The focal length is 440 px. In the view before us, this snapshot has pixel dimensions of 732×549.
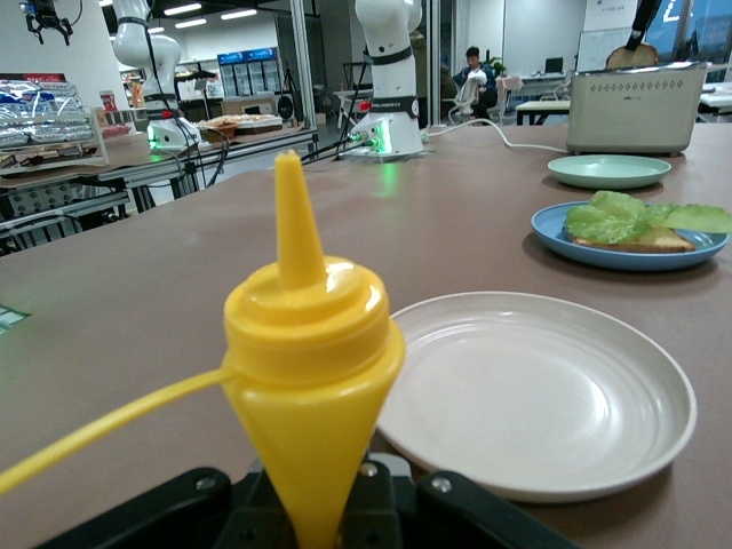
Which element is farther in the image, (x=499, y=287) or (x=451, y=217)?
(x=451, y=217)

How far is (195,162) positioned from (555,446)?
161.6 cm

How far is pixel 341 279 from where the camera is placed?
0.103 meters

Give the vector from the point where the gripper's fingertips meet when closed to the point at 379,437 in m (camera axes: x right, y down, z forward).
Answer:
(0.017, 0.034, 0.093)

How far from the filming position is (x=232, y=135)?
201.6cm

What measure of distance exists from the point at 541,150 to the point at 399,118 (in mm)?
368

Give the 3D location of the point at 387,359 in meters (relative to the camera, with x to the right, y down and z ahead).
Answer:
(0.004, 0.020, 0.105)

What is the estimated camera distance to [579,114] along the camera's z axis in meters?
1.003

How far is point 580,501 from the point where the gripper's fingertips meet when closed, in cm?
13.6

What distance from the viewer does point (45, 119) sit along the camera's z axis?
128.6 cm

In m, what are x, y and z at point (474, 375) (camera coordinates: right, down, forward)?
(0.072, 0.068, 0.304)

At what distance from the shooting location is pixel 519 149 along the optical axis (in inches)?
45.60

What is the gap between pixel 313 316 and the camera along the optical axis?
3.74 inches

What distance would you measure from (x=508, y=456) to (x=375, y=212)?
513 millimetres

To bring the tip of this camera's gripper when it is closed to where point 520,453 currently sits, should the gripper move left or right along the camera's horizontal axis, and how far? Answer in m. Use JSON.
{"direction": "right", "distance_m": 0.093}

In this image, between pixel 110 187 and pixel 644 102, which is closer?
pixel 644 102

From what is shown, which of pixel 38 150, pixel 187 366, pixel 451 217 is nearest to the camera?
pixel 187 366

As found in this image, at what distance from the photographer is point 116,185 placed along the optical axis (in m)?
1.387

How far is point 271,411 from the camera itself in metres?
0.095

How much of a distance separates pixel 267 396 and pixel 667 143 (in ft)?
3.684

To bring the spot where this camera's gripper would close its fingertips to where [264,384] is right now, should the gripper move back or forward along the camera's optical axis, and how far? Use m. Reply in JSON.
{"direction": "back", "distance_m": 0.068}

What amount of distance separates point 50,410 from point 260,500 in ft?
0.941

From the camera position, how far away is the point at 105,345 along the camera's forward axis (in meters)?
0.384

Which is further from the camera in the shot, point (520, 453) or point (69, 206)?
point (69, 206)

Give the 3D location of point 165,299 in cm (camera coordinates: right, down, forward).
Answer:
(-21.3, 2.4, 46.1)

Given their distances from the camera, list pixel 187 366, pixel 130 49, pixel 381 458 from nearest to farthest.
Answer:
pixel 381 458, pixel 187 366, pixel 130 49

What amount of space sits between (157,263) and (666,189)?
2.569ft
